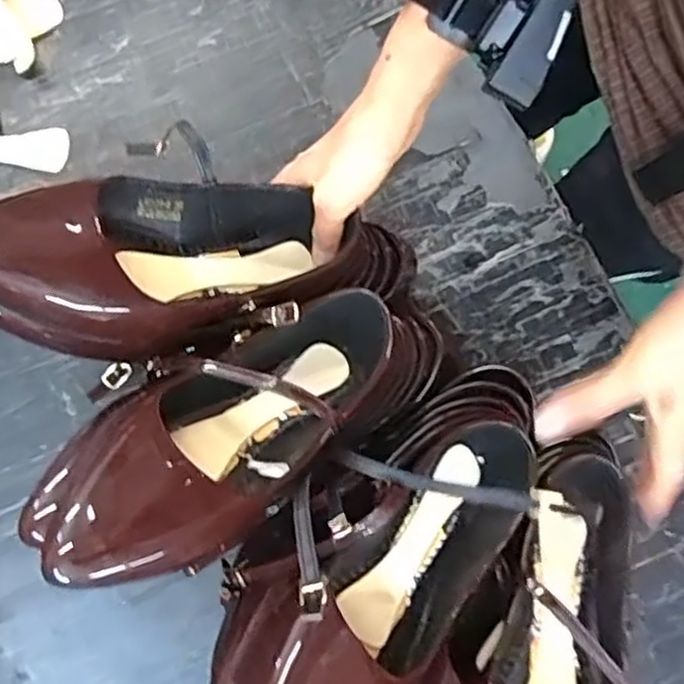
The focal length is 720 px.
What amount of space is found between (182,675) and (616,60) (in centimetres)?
57.7

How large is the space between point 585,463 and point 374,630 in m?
0.16

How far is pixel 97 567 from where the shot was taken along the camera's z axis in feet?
0.92

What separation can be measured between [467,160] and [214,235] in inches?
10.66

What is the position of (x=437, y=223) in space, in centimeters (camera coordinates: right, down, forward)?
(7.5, -9.5, 60.0)

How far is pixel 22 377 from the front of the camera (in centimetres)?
53.0

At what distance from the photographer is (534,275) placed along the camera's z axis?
0.60 metres

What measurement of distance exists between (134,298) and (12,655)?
308 millimetres

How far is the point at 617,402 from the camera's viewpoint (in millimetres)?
383

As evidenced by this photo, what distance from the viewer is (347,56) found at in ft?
2.04

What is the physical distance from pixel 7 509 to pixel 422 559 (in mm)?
308

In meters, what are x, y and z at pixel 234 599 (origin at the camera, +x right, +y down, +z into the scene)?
(-0.058, 0.138, 0.375)

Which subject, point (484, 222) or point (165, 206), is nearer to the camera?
point (165, 206)

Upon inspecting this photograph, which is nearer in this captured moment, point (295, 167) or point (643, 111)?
point (295, 167)

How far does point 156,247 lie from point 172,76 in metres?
0.27

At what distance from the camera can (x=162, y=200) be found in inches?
15.50

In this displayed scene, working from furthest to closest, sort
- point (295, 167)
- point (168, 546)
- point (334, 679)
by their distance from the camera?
1. point (295, 167)
2. point (334, 679)
3. point (168, 546)

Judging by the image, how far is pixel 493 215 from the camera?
0.61 m

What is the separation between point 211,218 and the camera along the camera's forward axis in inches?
16.38

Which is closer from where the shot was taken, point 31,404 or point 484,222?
point 31,404

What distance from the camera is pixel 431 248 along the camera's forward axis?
592mm

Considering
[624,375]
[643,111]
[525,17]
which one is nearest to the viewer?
[624,375]

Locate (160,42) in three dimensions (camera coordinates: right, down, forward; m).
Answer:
(-0.154, -0.252, 0.610)
